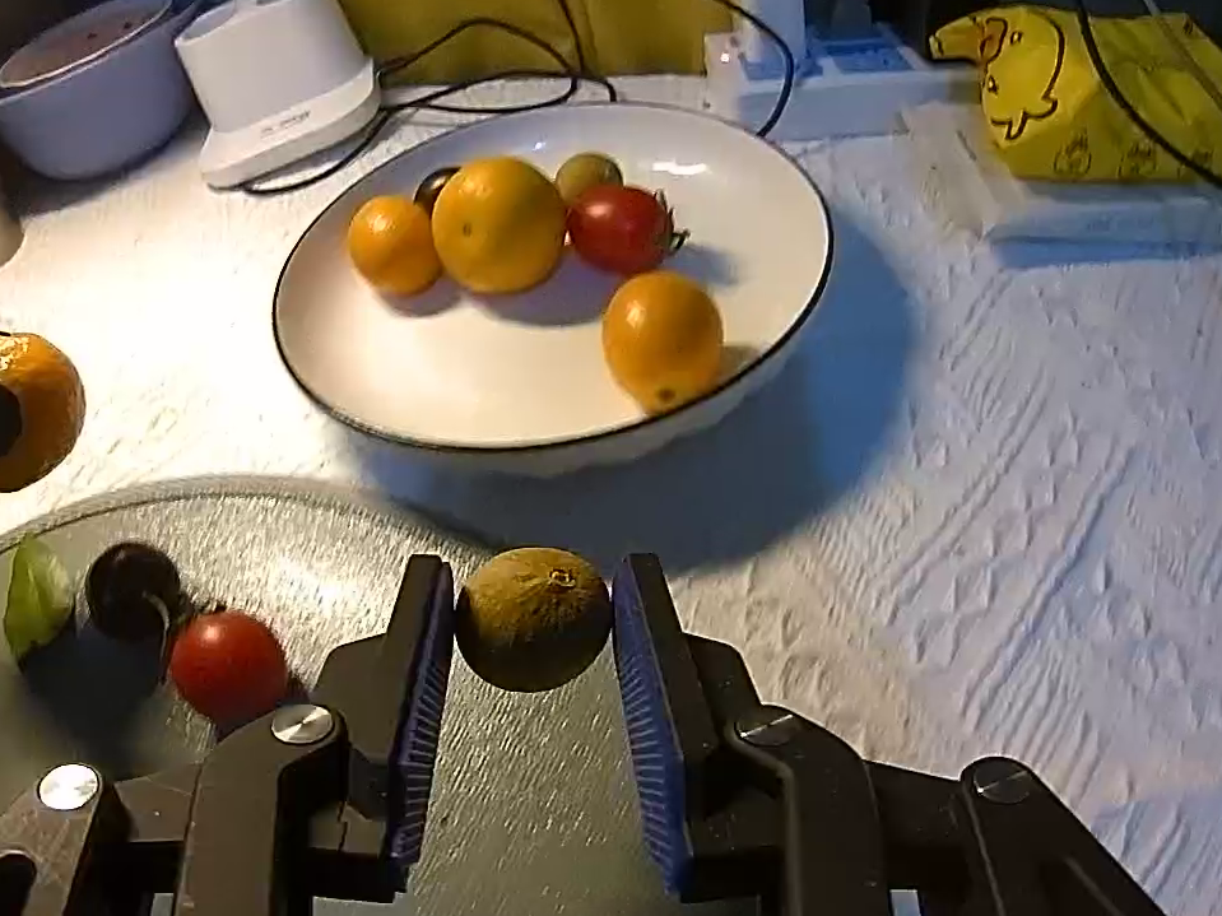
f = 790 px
[request] If the arm swaps the places of the green leaf and the red tomato located at 621,227, which way does the green leaf travel in the image, left or right?
(1) left
(2) right
[reply] (2) right
[request] Which of the greenish fruit located at 589,172 or the dark round fruit located at 134,590 would a ball rolled straight from the camera at constant speed hit first, if aimed at each in turn?
(1) the dark round fruit
(2) the greenish fruit
[reply] (1) the dark round fruit
[request] In the camera view, does sliding the dark round fruit located at 134,590 toward the largest mean moving it left or right?
(1) right
(2) left
[reply] (1) right
[request] Using top-left origin pixel coordinates, which of the small brownish-green fruit located at 535,618 or the largest has the minimum vertical coordinate?
(1) the small brownish-green fruit
(2) the largest
[reply] (2) the largest
[request] Is a left pan the correct fix for the dark round fruit located at 134,590 being off-centre?
(1) no
(2) yes
[reply] (2) yes
[request] Which half of the picture would contain the green leaf, left or right, after a flip that keeps the left and right edges where they are?
(1) left
(2) right
[reply] (1) left
